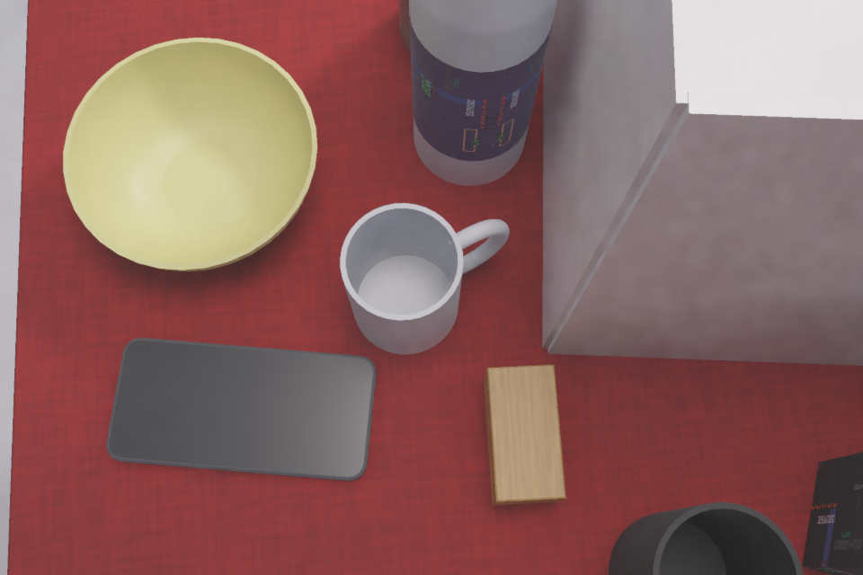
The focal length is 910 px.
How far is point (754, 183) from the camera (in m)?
0.311
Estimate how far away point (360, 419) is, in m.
0.560
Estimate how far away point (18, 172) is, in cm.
132.8
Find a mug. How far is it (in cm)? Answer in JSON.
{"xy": [411, 273], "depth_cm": 59.0}
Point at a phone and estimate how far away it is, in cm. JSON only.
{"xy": [243, 409], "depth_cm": 56.1}
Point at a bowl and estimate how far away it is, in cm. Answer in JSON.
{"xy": [191, 154], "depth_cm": 61.4}
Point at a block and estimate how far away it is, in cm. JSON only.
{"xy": [523, 435], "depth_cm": 52.8}
